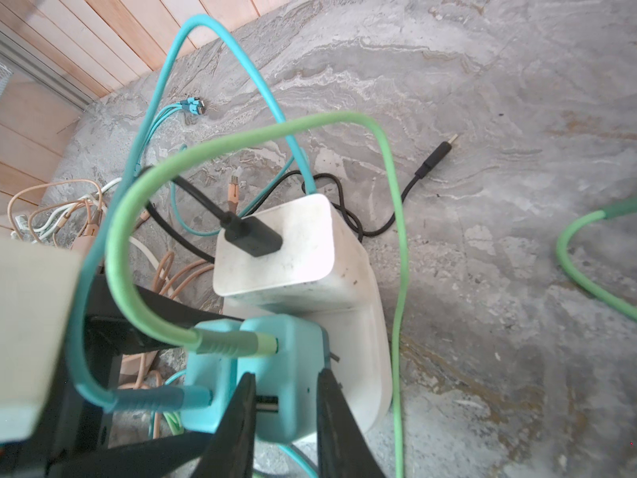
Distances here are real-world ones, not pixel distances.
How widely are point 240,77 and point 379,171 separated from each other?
225 millimetres

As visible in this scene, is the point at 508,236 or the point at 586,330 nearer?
the point at 586,330

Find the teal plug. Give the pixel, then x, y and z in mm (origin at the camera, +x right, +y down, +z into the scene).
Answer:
[297, 343], at (-9, 35, 97)

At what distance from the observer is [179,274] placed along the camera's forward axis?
24.1 cm

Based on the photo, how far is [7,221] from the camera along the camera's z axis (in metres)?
0.508

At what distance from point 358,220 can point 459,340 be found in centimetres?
8.4

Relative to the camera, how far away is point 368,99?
0.716 ft

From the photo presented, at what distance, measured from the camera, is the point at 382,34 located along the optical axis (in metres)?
0.235

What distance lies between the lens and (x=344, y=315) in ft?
0.418

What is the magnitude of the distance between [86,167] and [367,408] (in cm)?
59.0

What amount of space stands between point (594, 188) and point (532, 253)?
0.038m

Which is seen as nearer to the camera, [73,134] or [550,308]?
[550,308]

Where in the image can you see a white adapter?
(289, 252)

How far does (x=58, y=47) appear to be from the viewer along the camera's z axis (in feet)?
1.557

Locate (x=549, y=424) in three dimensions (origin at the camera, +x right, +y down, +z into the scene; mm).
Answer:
(93, 71, 127)

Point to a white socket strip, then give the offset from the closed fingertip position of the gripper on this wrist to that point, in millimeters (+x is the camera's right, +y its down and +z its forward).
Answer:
[367,359], offset (35, 0, 27)

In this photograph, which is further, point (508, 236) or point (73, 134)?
point (73, 134)

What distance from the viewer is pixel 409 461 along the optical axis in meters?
0.138

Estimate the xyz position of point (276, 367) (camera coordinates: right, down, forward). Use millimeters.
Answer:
(-16, 42, 94)

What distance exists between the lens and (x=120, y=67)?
1.631 ft
